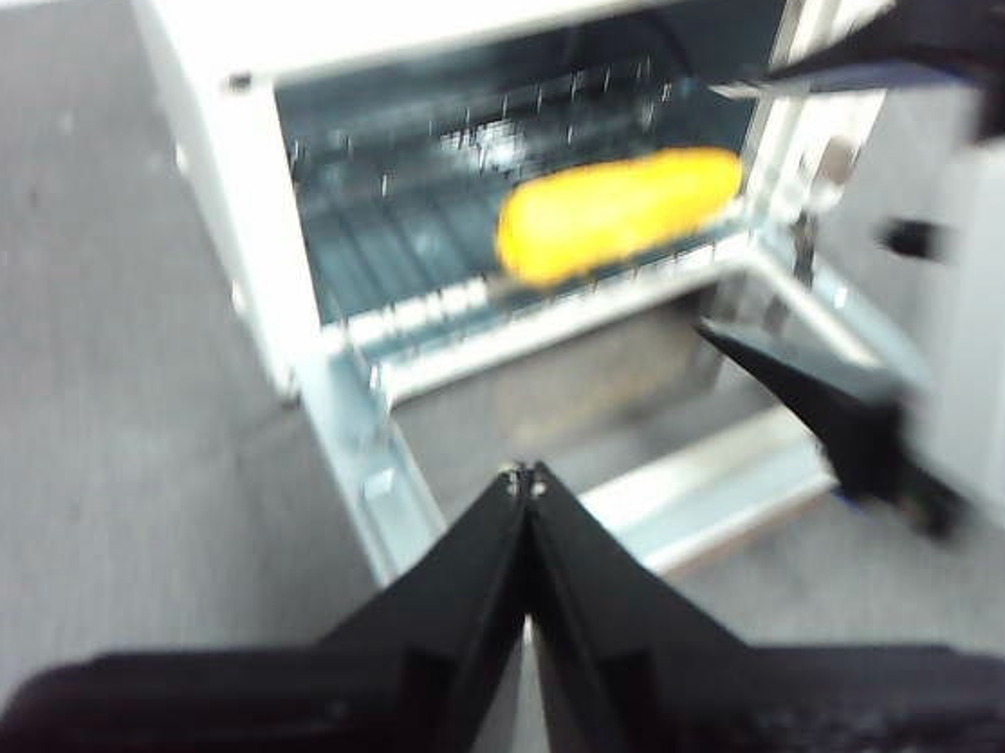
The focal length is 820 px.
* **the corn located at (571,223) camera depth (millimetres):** 382
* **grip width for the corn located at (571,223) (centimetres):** 4.8
